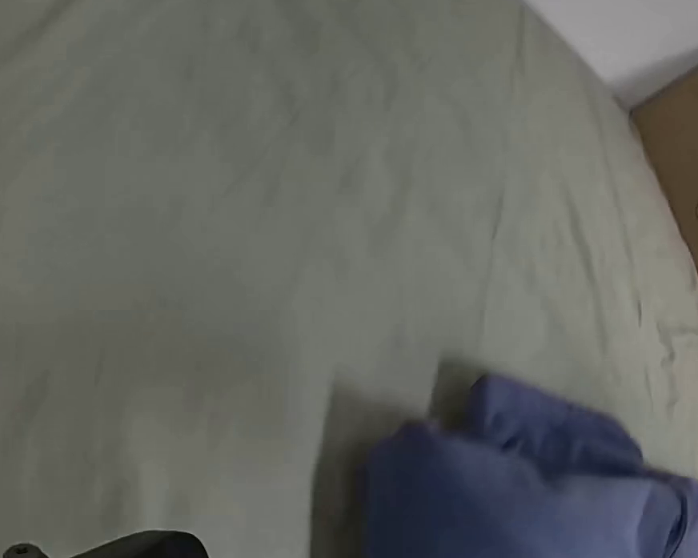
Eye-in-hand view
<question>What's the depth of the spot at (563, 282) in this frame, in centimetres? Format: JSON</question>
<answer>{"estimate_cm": 31.8}</answer>
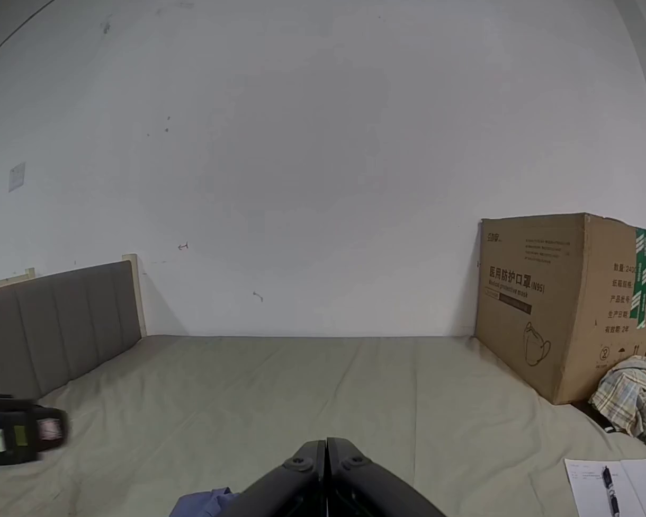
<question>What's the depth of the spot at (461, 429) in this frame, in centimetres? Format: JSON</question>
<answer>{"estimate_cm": 51.5}</answer>
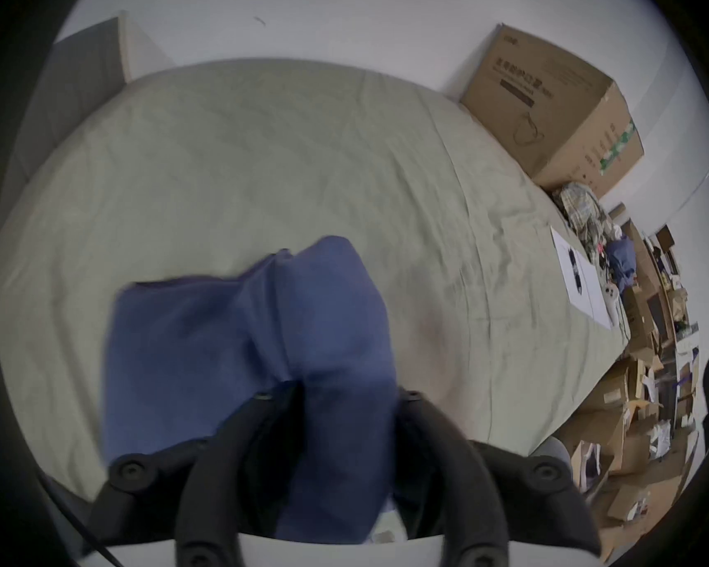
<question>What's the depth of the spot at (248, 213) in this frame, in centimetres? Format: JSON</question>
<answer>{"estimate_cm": 22.2}</answer>
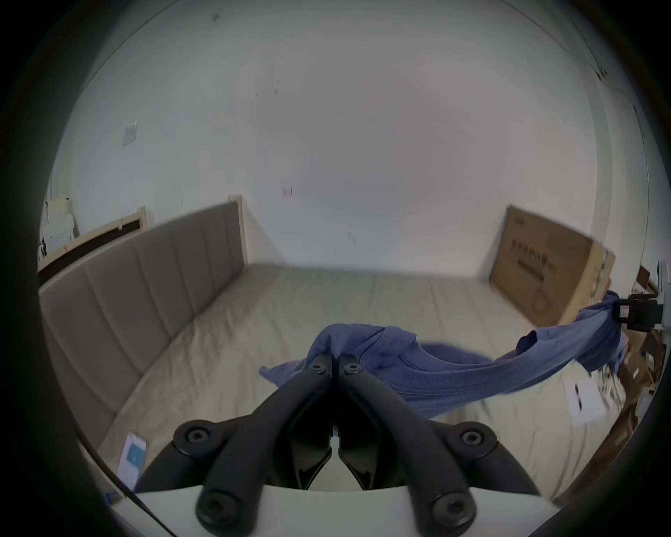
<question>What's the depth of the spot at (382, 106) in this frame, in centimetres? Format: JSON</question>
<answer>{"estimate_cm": 69.4}</answer>
